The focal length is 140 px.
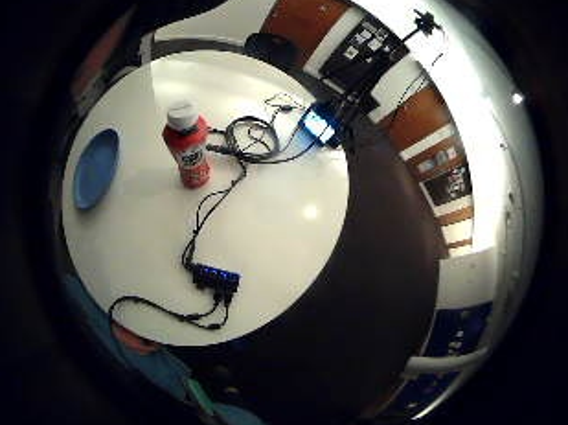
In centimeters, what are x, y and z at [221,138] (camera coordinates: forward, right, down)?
(32.8, -17.3, -19.7)

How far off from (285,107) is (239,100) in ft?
0.570

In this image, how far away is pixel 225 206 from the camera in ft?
0.975

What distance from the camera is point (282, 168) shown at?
378 millimetres

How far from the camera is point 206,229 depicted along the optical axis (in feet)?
0.891

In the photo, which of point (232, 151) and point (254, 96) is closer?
point (232, 151)

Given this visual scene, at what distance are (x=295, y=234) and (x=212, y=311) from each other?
25.2cm

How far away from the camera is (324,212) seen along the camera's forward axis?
1.270ft

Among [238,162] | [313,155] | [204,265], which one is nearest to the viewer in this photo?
[204,265]

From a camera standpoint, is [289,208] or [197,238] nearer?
[197,238]

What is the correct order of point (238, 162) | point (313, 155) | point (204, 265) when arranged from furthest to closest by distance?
point (313, 155), point (238, 162), point (204, 265)

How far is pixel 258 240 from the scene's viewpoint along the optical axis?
0.304m

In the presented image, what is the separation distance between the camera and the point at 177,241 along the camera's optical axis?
0.241m

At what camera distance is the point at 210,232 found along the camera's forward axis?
27.3cm

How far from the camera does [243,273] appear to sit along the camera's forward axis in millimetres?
275

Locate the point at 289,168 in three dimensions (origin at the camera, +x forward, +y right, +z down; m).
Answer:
(0.387, 0.015, -0.127)

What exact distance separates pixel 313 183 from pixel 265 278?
0.290 metres

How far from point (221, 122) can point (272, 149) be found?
181 millimetres

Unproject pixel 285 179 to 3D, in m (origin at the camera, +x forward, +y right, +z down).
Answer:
(0.372, 0.005, -0.090)

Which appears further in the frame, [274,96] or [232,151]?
[274,96]

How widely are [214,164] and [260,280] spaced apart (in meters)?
0.289

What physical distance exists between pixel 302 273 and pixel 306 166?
30.4 cm

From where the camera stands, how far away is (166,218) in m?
0.241
